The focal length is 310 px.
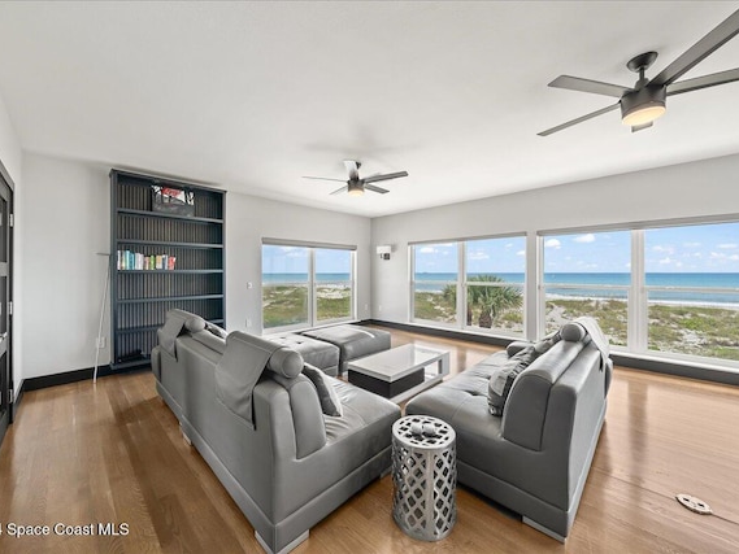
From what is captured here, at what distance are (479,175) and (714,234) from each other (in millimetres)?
2831

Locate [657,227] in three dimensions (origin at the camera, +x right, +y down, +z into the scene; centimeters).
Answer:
(369, -63, 398)

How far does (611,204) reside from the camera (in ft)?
14.0

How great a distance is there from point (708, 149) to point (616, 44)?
2710 mm

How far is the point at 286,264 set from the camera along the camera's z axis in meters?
5.88

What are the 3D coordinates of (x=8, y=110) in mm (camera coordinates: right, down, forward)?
(-2945, -1356, 2527)

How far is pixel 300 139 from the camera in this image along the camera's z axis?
10.0 feet

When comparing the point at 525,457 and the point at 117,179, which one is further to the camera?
the point at 117,179

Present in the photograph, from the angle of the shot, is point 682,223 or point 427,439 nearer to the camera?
point 427,439

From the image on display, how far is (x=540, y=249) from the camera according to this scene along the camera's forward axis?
4.94 m

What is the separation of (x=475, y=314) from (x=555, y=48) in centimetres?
456

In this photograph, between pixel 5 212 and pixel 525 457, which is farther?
pixel 5 212

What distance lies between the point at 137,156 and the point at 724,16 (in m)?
4.84

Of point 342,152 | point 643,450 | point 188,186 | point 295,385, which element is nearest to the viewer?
point 295,385

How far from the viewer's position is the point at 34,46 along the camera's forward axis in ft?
5.95

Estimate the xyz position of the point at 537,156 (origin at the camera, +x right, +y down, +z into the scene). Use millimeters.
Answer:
(1888, -1361, 3504)

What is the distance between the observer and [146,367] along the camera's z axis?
4130mm

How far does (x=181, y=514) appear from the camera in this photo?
65.6 inches

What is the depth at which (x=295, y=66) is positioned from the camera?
2.00 metres

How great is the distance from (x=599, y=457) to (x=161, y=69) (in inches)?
157

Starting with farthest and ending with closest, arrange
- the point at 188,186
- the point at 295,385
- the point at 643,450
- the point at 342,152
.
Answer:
the point at 188,186 → the point at 342,152 → the point at 643,450 → the point at 295,385

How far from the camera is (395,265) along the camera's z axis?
22.6ft

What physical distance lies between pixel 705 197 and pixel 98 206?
7326 mm
